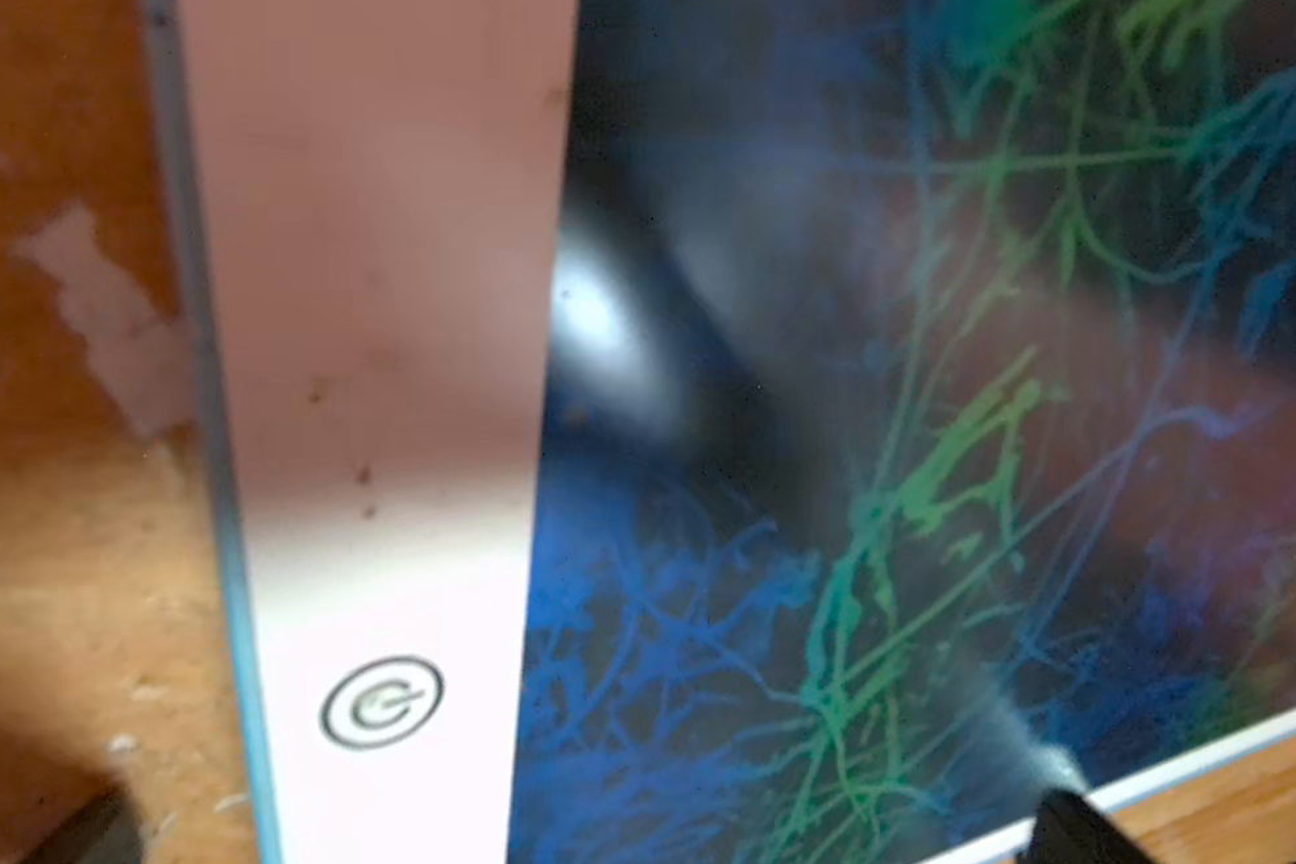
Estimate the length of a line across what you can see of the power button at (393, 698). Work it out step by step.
Real span ~ 1.3 cm
Edges: (320, 725), (444, 680)
Span in the image = sqrt((444 - 320)**2 + (725 - 680)**2) = 132 px
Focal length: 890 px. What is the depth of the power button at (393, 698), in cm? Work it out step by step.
Depth = focal length * real span / span in the image = 890 * 1.3 / 132 = 8.8 cm
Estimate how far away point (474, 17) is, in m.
0.06
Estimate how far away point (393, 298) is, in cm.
7.2
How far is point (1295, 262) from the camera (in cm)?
11.6
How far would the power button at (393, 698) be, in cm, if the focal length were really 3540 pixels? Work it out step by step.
Depth = focal length * real span / span in the image = 3540 * 1.3 / 132 = 34.9 cm
